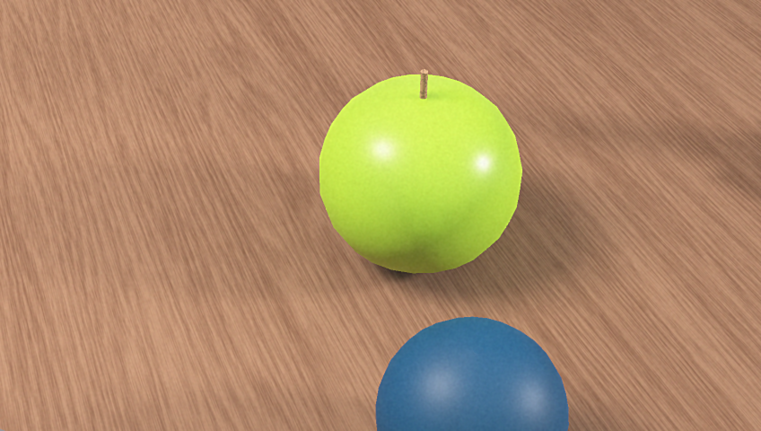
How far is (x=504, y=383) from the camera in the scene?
0.262 m

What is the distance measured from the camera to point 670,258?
373 millimetres

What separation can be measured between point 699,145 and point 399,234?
165 millimetres

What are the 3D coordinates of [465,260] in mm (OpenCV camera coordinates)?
(29, 16, 346)

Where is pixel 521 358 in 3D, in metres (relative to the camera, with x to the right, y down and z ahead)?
(0.038, 0.038, 0.269)

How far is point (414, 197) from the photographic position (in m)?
0.322

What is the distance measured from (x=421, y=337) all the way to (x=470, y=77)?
0.209 meters

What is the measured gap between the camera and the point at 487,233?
0.338 meters

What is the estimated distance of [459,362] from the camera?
0.870 ft

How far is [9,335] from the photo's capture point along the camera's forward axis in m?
0.342

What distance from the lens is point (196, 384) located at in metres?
0.327

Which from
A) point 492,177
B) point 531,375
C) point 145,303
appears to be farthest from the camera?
point 145,303

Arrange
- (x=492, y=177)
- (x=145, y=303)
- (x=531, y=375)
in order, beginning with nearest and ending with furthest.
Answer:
(x=531, y=375) → (x=492, y=177) → (x=145, y=303)

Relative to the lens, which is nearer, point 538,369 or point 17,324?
point 538,369

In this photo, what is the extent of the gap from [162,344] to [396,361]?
99 mm

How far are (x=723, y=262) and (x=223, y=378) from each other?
18.7 centimetres

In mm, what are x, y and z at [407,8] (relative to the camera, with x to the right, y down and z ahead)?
(14, -105, 508)

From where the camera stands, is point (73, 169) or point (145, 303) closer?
point (145, 303)

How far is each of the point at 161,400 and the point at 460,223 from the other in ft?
0.369

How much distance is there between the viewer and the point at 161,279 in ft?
1.190

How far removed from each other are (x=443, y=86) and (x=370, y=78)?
12.3 centimetres

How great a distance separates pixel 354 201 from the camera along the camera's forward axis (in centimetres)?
33.1
